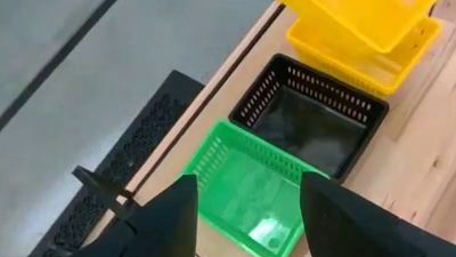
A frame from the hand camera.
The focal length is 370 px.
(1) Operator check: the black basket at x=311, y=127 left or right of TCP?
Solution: It's right for the black basket at x=311, y=127.
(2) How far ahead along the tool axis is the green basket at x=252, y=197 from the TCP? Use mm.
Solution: Still 311 mm.
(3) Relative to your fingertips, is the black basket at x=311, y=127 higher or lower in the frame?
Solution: In the frame, the black basket at x=311, y=127 appears higher than the fingertips.
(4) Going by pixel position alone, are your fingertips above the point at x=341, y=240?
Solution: Yes.
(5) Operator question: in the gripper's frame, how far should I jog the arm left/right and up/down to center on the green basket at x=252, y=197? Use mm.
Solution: The alignment correction needed for the green basket at x=252, y=197 in the tool frame is 38 mm to the right and 187 mm down.
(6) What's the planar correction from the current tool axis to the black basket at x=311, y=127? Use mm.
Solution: The gripper should go 120 mm to the right and 114 mm down.
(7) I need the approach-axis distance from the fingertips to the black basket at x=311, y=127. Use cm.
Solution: Still 36.7 cm.
